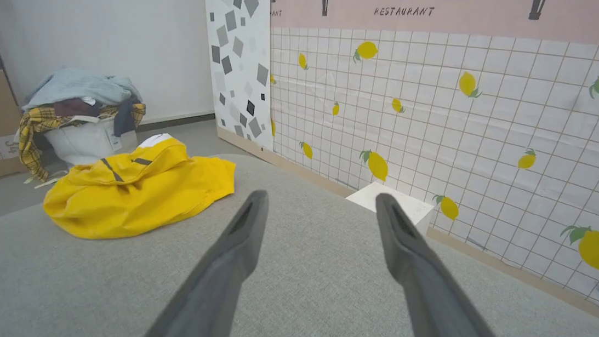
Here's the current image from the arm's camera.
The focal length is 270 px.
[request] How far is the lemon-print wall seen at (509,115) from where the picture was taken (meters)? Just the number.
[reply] 0.604
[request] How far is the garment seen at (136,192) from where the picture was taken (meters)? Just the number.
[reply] 0.327
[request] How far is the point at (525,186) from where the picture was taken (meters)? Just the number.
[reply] 0.615
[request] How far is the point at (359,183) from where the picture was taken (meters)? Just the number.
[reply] 0.987
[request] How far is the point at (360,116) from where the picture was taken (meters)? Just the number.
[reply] 0.905
